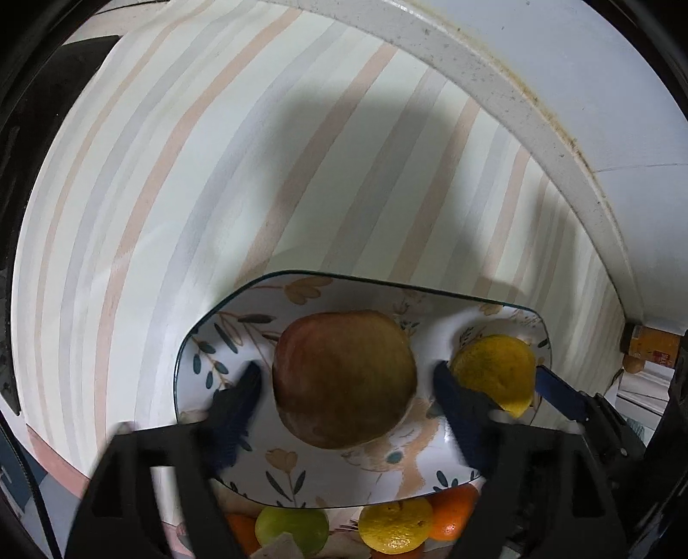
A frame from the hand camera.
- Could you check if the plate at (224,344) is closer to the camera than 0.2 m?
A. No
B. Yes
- B.
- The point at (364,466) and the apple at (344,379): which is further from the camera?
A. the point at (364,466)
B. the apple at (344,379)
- A.
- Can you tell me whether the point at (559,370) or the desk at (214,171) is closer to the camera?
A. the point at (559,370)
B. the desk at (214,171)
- B.
